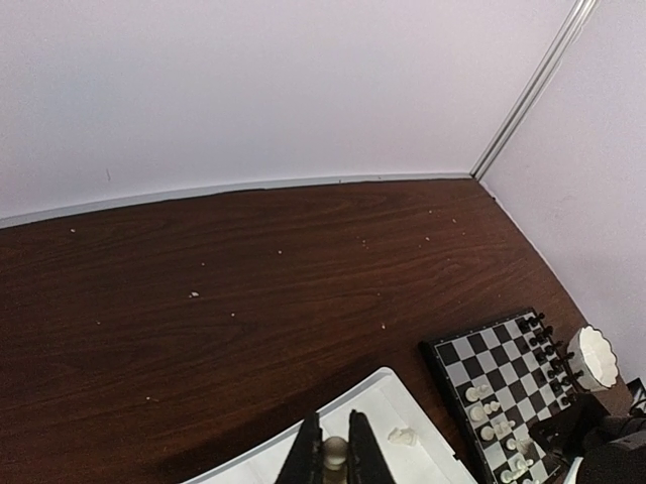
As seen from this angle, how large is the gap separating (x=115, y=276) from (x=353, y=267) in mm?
336

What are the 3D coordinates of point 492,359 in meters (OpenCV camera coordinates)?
(0.237, 0.160, 0.451)

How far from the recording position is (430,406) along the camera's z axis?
394mm

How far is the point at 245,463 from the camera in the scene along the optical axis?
0.940 feet

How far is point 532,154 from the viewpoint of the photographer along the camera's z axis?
0.74m

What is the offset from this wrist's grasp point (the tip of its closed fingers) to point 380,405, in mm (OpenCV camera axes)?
(55, 130, 281)

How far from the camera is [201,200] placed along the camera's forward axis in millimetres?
499

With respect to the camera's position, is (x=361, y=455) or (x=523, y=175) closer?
(x=361, y=455)

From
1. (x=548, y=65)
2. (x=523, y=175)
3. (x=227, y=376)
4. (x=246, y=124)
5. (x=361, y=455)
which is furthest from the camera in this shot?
(x=523, y=175)

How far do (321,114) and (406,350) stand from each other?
389mm

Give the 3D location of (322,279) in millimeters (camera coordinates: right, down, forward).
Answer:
(-14, 39, 475)

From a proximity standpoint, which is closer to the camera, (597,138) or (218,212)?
(218,212)

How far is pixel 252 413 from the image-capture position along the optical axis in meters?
0.33

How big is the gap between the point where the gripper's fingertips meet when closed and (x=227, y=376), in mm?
291

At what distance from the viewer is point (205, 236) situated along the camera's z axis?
0.46 m

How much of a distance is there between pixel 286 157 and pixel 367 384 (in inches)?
15.53

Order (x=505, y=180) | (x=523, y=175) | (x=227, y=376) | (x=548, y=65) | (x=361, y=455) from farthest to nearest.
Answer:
1. (x=505, y=180)
2. (x=523, y=175)
3. (x=548, y=65)
4. (x=227, y=376)
5. (x=361, y=455)

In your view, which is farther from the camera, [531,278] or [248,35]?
[531,278]

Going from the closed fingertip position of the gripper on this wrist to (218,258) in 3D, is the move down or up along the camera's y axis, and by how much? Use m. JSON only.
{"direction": "up", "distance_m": 0.044}

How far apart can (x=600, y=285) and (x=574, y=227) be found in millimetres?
154

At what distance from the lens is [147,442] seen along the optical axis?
271 millimetres

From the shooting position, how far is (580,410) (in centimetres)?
23.5

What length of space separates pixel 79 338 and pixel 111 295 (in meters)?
0.07

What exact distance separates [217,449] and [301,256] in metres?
0.28

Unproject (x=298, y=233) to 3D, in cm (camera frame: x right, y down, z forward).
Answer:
(-5.2, -2.8, 51.7)

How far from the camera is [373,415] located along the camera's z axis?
36.3 centimetres

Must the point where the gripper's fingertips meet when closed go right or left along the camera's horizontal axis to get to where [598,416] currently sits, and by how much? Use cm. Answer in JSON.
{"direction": "right", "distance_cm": 25.1}
